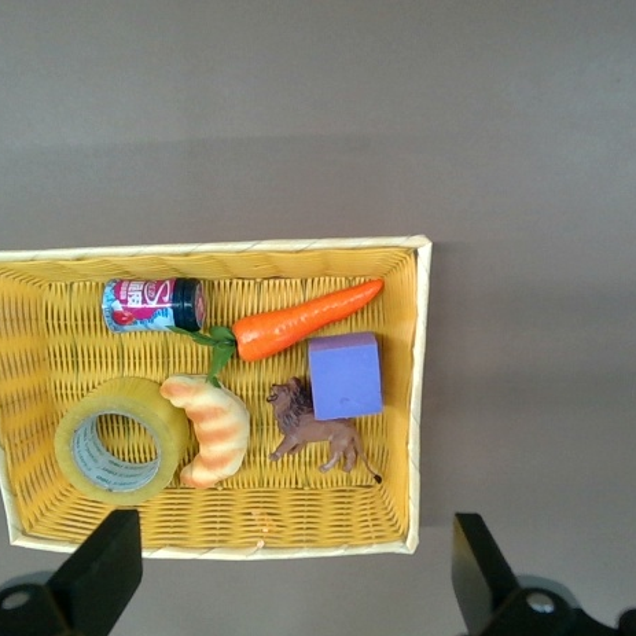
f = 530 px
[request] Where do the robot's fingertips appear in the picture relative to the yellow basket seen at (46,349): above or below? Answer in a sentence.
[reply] The robot's fingertips appear below the yellow basket seen at (46,349) in the picture.
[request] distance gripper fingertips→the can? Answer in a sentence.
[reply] The Euclidean distance from the gripper fingertips to the can is 342 millimeters.
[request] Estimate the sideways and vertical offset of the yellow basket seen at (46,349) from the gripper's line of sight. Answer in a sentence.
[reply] Depth aside, aligning with the yellow basket needs a move of 269 millimeters left and 2 millimeters up.
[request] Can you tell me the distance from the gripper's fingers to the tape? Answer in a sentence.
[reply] From the fingertips, the distance to the tape comes to 365 millimeters.
